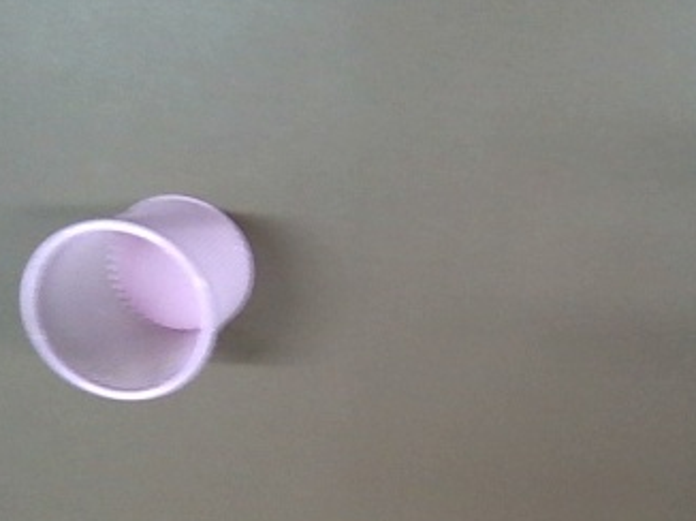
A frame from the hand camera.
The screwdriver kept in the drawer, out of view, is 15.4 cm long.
- If you stretched a string from pixel (692, 445) straight to pixel (398, 436), how long would it be, in cm?
= 19.1
- I want to know how far pixel (494, 24) is from the camera. Measure in cm.
= 45.8
- What's the range from the camera to pixel (692, 445), in cm?
= 50.0
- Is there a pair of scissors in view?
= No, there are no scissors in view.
- what is distance of the pale pink cup at pixel (133, 297) to the camera
Measure in cm.
= 51.3
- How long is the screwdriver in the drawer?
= 15.4 cm
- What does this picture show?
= An empty pale pink cup-shaped container is on the left side of a plain grey-brown surface.
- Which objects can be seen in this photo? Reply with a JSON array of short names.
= ["pale pink cup-shaped container", "plain grey-brown surface"]
